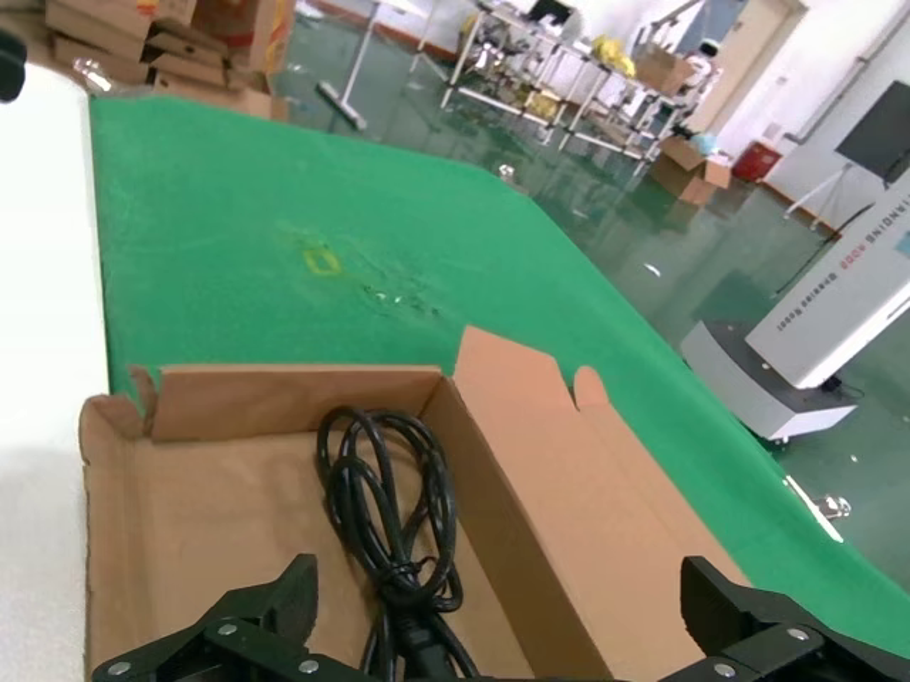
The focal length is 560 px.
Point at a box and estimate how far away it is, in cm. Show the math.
Location: (690, 176)
Edge pixels: (660, 156), (714, 189)
Size in the image = √((714 − 660)² + (189 − 156)²) = 63 px
True size ≈ 58.1 cm
Depth = focal length × true size ÷ size in the image = 560 × 58.1 ÷ 63 = 516.4 cm
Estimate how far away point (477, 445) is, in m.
0.350
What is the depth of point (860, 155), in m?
5.445
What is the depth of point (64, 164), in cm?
46.4
